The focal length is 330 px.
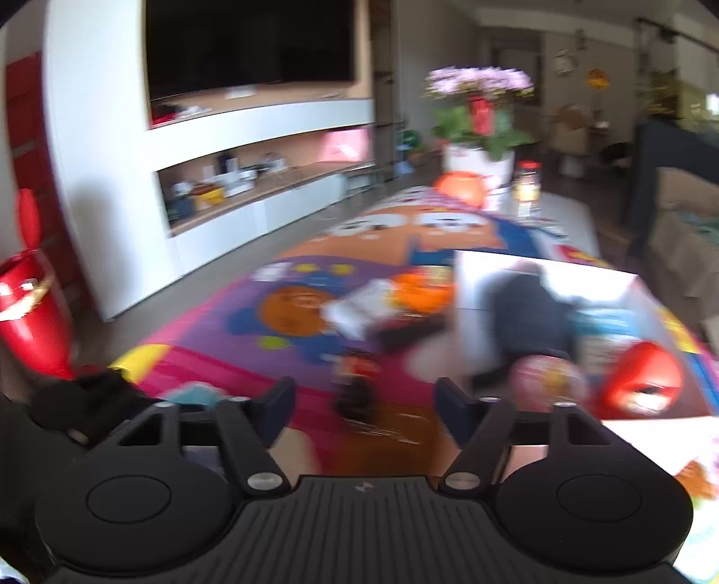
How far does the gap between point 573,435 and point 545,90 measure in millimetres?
6163

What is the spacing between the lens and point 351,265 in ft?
1.350

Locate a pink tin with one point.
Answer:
[551, 382]

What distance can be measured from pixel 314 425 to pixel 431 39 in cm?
437.9

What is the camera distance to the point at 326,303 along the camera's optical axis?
0.358 metres

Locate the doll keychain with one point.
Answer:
[357,382]

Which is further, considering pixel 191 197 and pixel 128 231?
pixel 191 197

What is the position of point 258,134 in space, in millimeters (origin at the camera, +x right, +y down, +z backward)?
(-596, -957, -1662)

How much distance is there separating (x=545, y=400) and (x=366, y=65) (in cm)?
267.5

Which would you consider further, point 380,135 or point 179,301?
point 380,135

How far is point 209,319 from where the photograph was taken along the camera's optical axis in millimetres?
334

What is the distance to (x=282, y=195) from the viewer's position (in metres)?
1.904

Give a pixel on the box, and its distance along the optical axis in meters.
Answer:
(477, 288), 0.304 meters

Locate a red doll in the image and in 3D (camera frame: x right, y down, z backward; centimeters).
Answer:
(643, 382), at (17.3, 4.9, -15.0)

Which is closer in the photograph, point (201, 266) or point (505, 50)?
point (201, 266)

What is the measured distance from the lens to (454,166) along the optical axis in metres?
1.142

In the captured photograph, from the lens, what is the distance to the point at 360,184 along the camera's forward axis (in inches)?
95.41

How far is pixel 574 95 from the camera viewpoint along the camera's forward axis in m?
3.785

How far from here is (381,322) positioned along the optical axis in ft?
1.055

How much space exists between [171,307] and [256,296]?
1227 mm

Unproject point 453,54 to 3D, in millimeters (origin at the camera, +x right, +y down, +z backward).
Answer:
(1235, -3443, -3568)
